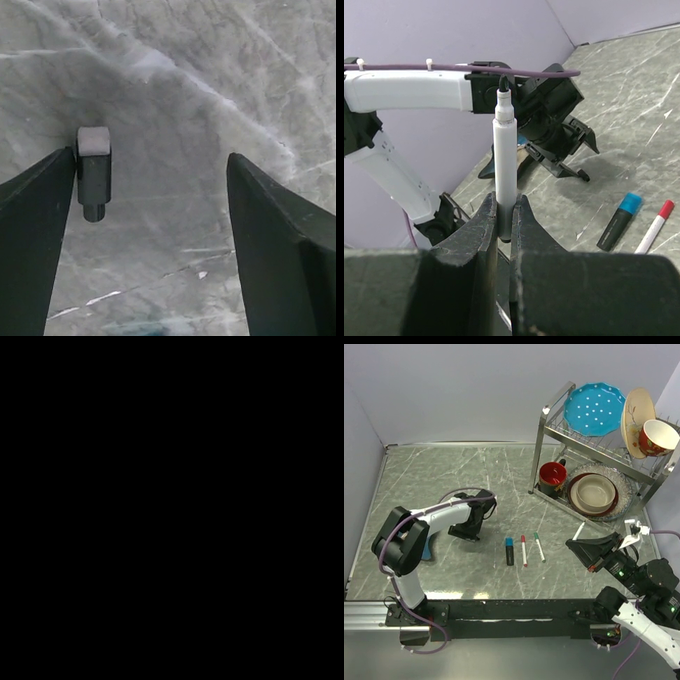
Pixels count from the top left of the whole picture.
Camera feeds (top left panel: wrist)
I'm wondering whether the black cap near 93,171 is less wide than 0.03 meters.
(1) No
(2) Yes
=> 2
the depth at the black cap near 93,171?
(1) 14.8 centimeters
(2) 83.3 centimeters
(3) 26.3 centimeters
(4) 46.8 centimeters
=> 1
